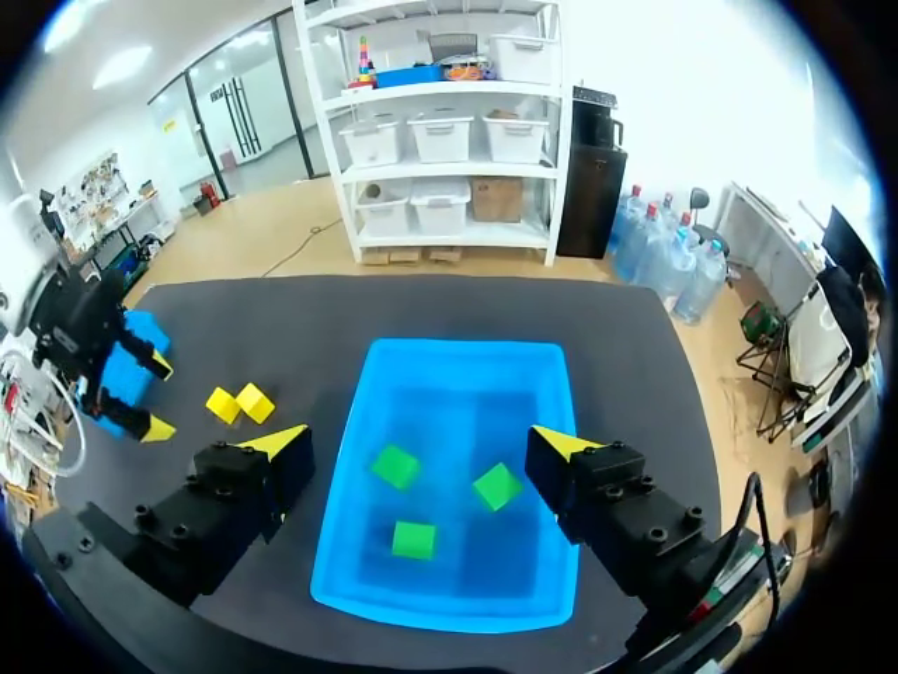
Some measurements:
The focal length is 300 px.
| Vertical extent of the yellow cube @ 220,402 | 2.8 cm |
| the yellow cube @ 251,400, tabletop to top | 3.0 cm |
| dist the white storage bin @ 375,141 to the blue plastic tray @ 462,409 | 135.9 cm |
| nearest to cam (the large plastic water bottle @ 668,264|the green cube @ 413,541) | the green cube |
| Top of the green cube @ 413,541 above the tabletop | 3.7 cm |
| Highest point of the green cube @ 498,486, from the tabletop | 3.8 cm |
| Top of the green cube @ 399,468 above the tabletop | 3.6 cm |
